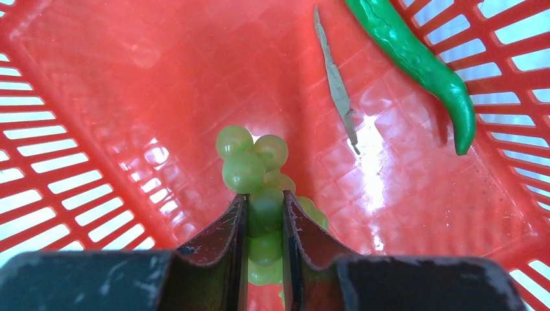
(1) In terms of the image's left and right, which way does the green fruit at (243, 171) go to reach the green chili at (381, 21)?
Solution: Right
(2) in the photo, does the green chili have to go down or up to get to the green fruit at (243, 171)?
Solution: Down
